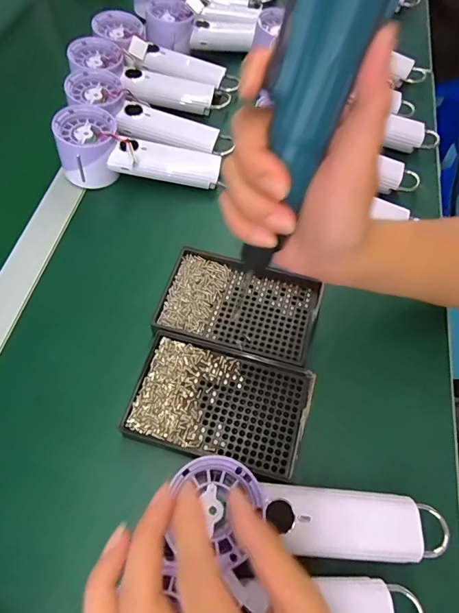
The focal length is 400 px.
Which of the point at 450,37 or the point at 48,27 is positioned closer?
the point at 450,37

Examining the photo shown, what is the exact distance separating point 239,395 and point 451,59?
1.068 metres

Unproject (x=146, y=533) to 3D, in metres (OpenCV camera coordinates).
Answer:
(-0.038, 0.104, 0.183)

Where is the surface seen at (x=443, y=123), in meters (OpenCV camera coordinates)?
(0.602, -0.514, 1.121)

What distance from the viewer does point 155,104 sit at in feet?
1.646

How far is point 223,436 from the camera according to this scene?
312 millimetres

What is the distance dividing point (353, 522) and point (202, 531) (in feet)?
0.442

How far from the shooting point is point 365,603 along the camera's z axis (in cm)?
25.2

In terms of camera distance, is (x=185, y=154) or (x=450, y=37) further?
(x=450, y=37)

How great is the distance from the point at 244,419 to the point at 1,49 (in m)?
1.012

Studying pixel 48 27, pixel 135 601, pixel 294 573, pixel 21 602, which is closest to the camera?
pixel 135 601

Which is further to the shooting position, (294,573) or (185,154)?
(185,154)

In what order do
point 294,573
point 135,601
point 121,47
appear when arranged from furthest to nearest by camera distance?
point 121,47 > point 294,573 > point 135,601

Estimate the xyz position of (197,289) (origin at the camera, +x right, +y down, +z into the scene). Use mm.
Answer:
(-30, -16, 372)

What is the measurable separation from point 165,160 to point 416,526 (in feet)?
1.324

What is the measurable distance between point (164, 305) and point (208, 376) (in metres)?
0.077

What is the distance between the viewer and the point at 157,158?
43.4 centimetres

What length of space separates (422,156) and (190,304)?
339mm

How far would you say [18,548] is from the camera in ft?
0.939

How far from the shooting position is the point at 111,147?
422 mm

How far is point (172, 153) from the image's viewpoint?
1.454 feet

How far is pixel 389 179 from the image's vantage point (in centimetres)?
43.7

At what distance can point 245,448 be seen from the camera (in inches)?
12.12
